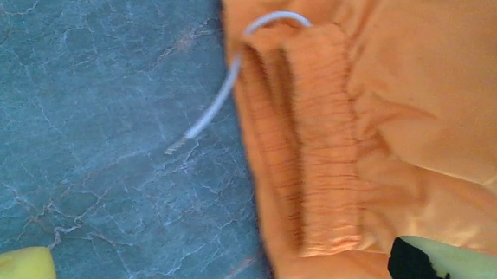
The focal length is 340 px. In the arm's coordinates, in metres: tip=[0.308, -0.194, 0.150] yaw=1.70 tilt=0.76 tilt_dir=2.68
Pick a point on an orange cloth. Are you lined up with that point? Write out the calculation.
Orange cloth: at (367, 107)
Where the gripper would land, going straight down: (121, 216)
Offset right in the image ≈ 0.144 m
Offset up in the image ≈ 0.068 m
Image right, in the arm's axes = (cos(yaw), sin(yaw)) = (cos(1.70), sin(1.70)) = (-0.129, 0.992)
Image up, in the arm's axes = (-sin(yaw), cos(yaw)) = (-0.992, -0.129)
Move = offset right × image right + offset up × image up = 0.144 × (-0.129, 0.992) + 0.068 × (-0.992, -0.129) = (-0.086, 0.134) m
New position = tip + move = (0.308, -0.194) + (-0.086, 0.134) = (0.222, -0.060) m
Length of the move = √((-0.086)² + 0.134²) = 0.159 m
Lined up (within 0.02 m)? 0.159 ≥ 0.02, so no
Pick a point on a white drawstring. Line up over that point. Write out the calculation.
White drawstring: at (209, 114)
Where the gripper would land, going straight down: (121, 216)
Offset right in the image ≈ 0.061 m
Offset up in the image ≈ 0.070 m
Image right, in the arm's axes = (cos(yaw), sin(yaw)) = (cos(1.70), sin(1.70)) = (-0.129, 0.992)
Image up, in the arm's axes = (-sin(yaw), cos(yaw)) = (-0.992, -0.129)
Move = offset right × image right + offset up × image up = 0.061 × (-0.129, 0.992) + 0.070 × (-0.992, -0.129) = (-0.077, 0.051) m
New position = tip + move = (0.308, -0.194) + (-0.077, 0.051) = (0.231, -0.143) m
Length of the move = √((-0.077)² + 0.051²) = 0.092 m
Lined up already (within 0.02 m)? 0.092 ≥ 0.02, so no
